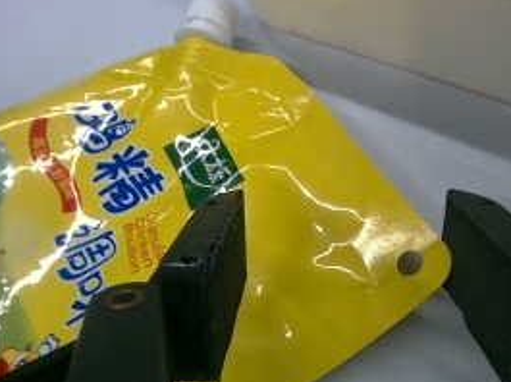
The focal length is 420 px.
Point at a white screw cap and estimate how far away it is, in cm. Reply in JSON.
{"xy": [209, 14], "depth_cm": 15.7}
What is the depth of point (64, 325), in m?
0.119
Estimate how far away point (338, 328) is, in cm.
10.7
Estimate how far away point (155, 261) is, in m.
0.125
